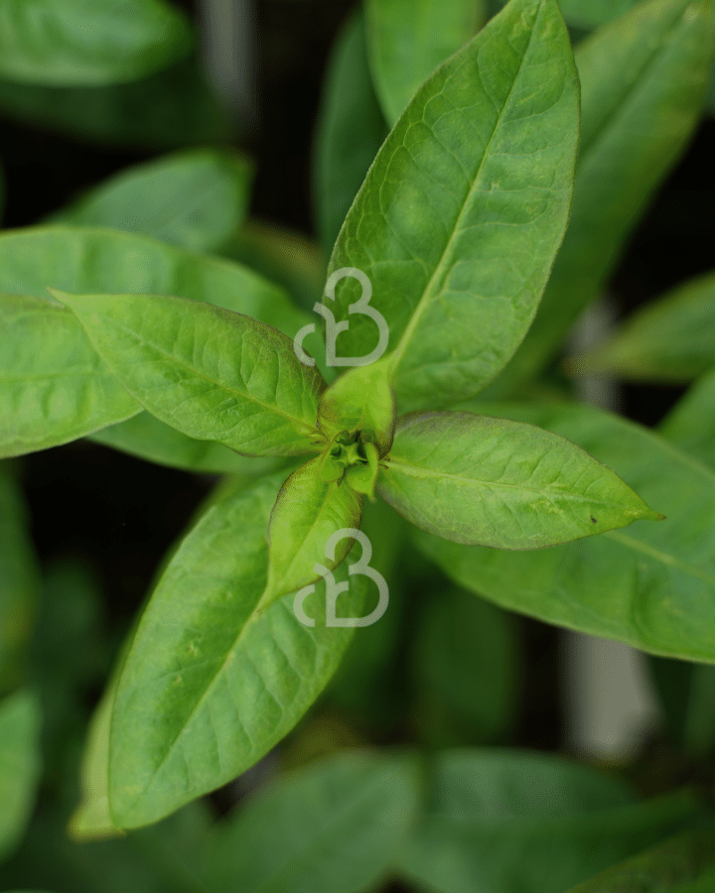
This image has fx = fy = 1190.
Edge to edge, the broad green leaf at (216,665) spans 1.3 inches.
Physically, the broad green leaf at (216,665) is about 2.7 inches in length.
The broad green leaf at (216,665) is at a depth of 8.4 inches.
